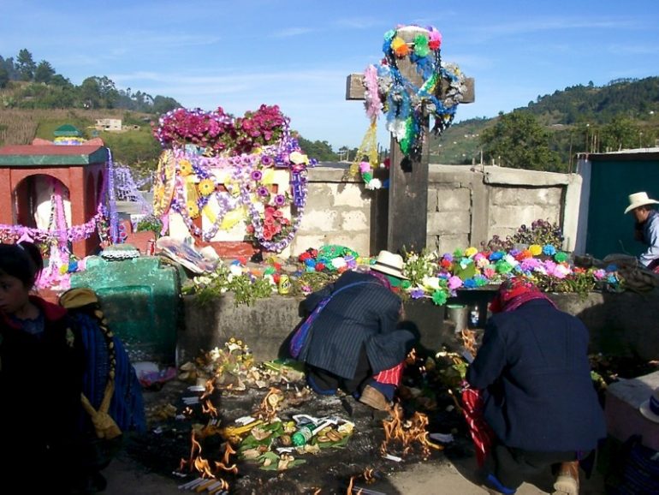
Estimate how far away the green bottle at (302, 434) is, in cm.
460.5
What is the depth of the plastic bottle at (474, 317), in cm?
689.1
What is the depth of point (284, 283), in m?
6.359
